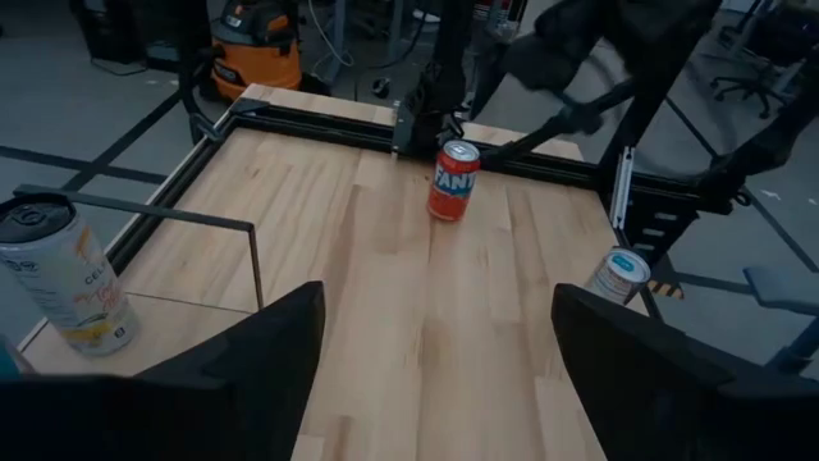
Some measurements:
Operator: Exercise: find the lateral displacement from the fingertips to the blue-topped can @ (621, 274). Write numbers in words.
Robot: twenty-two centimetres right
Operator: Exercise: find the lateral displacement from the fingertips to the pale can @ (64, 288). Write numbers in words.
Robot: twenty-eight centimetres left
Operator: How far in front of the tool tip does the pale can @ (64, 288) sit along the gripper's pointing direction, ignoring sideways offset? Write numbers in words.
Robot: nineteen centimetres
